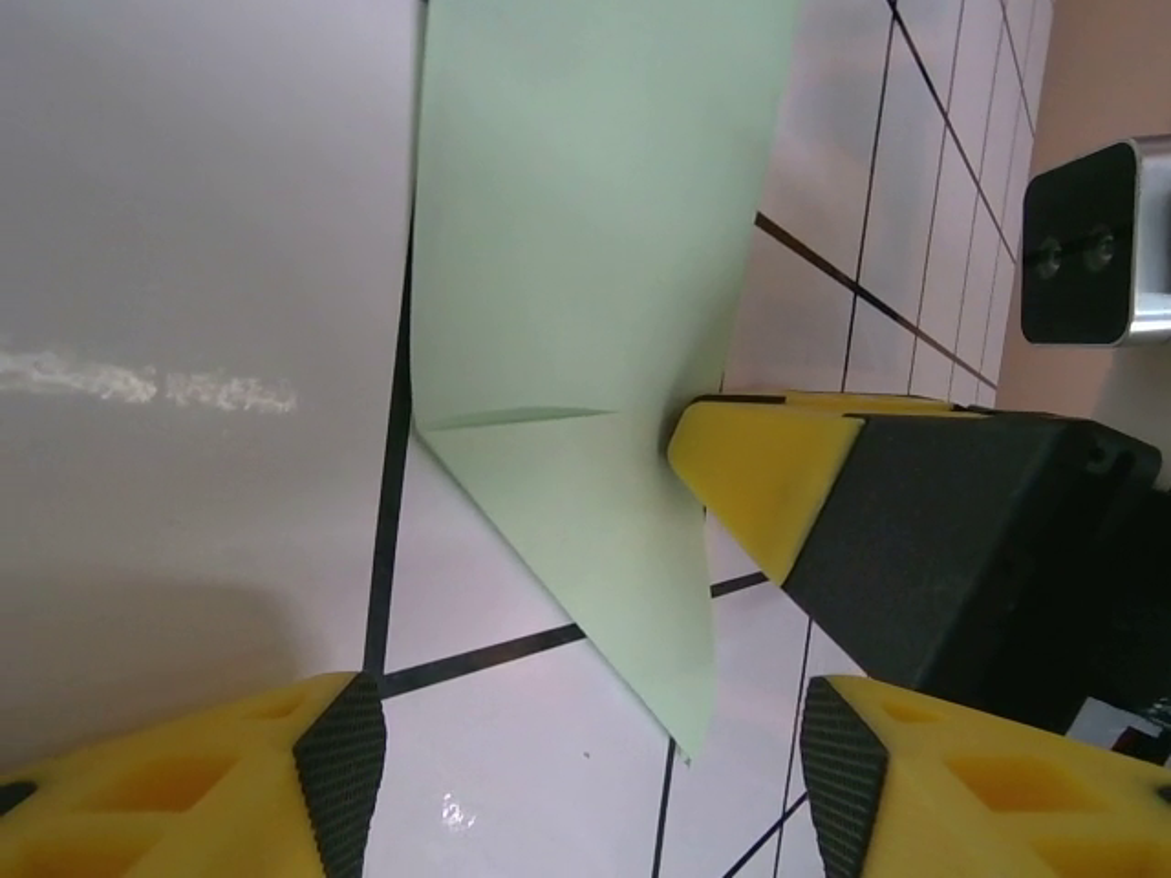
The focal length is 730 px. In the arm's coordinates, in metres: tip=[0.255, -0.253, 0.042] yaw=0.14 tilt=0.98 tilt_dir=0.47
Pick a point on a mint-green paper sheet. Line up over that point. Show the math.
Mint-green paper sheet: at (595, 132)
Where the gripper would land: (416, 639)
Error right in the image ≈ 0.045 m
Error up in the image ≈ 0.083 m
Image right, in the arm's axes = (cos(yaw), sin(yaw)) = (cos(0.14), sin(0.14)) = (0.990, 0.140)
Image up, in the arm's axes = (-sin(yaw), cos(yaw)) = (-0.140, 0.990)
Move = error right × image right + error up × image up = 0.045 × (0.990, 0.140) + 0.083 × (-0.140, 0.990) = (0.033, 0.088) m
Goal = tip + move = (0.255, -0.253) + (0.033, 0.088) = (0.288, -0.165) m
Distance to move = √(0.033² + 0.088²) = 0.094 m
Already lined up (within 0.02 m)? 0.094 ≥ 0.02, so no
